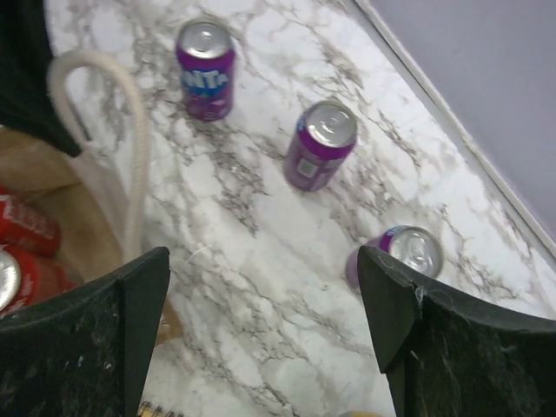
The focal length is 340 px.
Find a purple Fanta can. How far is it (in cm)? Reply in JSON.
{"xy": [205, 52], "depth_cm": 34.8}
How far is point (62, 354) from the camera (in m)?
0.072
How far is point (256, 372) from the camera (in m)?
0.367
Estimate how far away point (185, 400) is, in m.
0.349
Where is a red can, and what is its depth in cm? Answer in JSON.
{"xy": [28, 229], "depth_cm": 31.1}
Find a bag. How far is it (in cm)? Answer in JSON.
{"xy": [80, 191], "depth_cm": 39.7}
